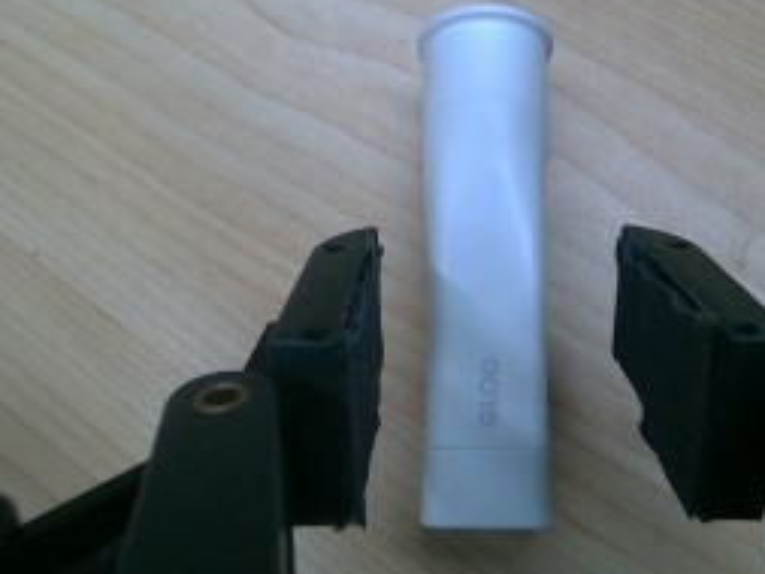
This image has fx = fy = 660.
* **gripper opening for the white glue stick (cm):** 1.9
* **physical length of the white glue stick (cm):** 8.9
